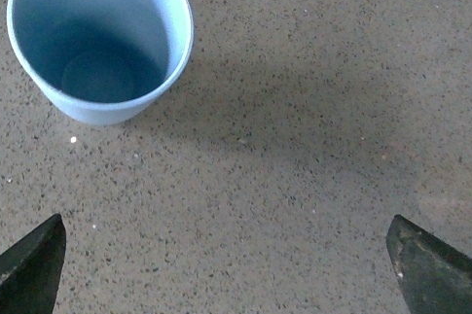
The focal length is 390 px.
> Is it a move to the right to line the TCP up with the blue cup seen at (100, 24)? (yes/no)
No.
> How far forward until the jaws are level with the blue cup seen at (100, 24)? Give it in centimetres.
~16.4 centimetres.
